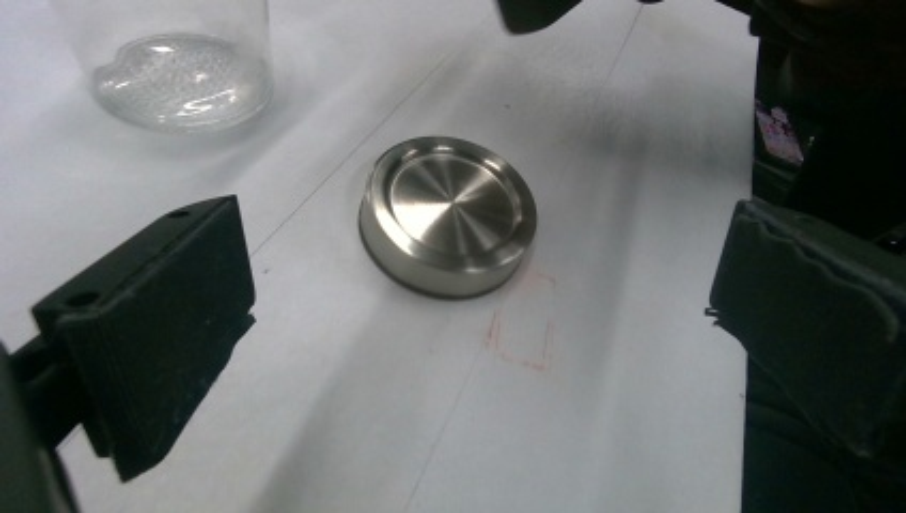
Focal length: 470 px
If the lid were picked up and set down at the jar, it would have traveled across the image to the left.
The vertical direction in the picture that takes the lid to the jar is up.
